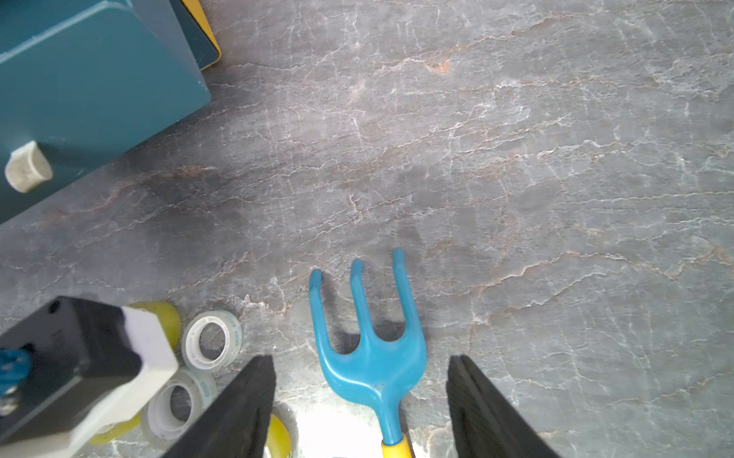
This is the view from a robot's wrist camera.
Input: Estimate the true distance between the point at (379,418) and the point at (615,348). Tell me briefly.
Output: The point at (379,418) and the point at (615,348) are 16.6 centimetres apart.
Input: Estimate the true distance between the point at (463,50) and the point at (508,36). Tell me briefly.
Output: The point at (463,50) and the point at (508,36) are 4.1 centimetres apart.
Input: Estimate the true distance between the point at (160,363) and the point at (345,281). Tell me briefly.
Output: The point at (160,363) and the point at (345,281) are 12.6 centimetres apart.
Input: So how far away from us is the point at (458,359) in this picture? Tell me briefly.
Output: From where the picture was taken, the point at (458,359) is about 9.5 centimetres away.
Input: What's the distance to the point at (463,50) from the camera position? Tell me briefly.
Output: The point at (463,50) sits 25.2 centimetres from the camera.
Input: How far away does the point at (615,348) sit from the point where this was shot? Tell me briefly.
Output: In this image, the depth of the point at (615,348) is roughly 20.4 centimetres.
